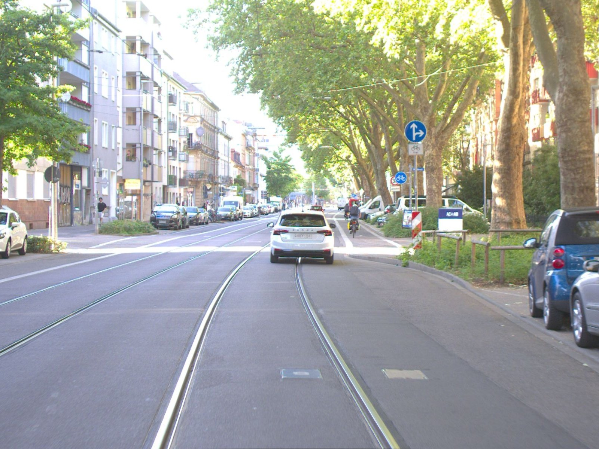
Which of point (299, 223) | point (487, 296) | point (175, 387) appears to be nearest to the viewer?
point (175, 387)

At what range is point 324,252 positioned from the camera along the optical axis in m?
33.5

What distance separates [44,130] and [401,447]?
35727mm

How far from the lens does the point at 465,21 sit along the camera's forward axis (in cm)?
5031

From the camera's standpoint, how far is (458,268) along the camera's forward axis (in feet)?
99.2

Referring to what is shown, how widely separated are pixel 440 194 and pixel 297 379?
55466 mm

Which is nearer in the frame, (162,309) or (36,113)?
(162,309)

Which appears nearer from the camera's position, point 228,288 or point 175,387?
point 175,387

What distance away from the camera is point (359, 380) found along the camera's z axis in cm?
1109

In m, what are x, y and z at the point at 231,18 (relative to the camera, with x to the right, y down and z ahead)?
(-3.24, -9.86, 61.60)

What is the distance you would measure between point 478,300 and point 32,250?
22.2 meters

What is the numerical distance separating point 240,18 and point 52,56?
766 inches

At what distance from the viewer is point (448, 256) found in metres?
32.6

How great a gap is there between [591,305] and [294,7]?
46.9 m

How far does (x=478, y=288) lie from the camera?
25.0 m

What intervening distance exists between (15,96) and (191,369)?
31.2 meters

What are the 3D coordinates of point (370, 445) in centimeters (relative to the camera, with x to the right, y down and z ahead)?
(46, 143, 834)

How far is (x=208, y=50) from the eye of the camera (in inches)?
2578

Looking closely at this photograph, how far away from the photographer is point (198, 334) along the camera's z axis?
15373 mm

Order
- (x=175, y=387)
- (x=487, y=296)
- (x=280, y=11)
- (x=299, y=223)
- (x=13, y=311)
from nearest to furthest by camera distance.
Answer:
(x=175, y=387)
(x=13, y=311)
(x=487, y=296)
(x=299, y=223)
(x=280, y=11)

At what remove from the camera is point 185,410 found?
981 centimetres

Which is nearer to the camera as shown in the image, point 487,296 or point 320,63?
point 487,296

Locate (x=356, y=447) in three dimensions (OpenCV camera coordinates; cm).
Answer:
(36, 142, 822)
